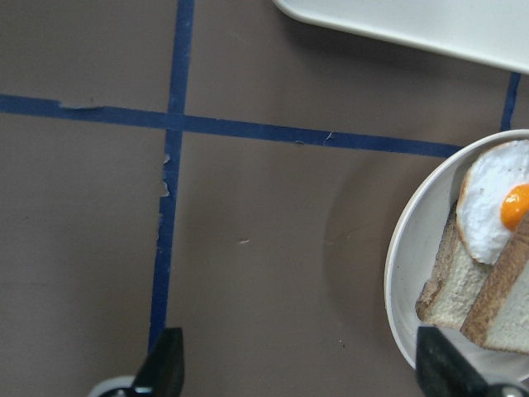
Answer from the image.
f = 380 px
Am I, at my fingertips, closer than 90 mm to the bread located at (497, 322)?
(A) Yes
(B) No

(B)

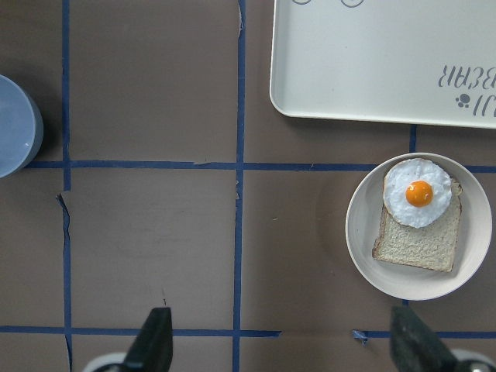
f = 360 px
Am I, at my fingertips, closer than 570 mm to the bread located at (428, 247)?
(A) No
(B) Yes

(B)

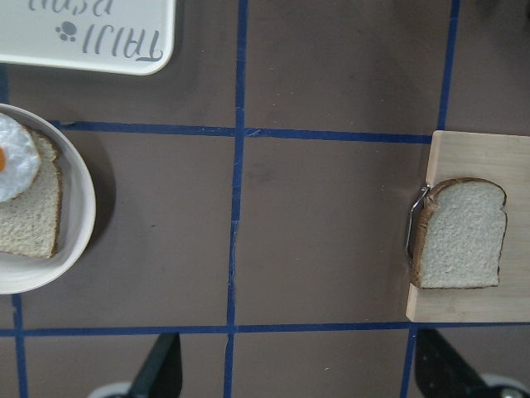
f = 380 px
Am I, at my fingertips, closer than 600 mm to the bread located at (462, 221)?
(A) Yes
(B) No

(A)

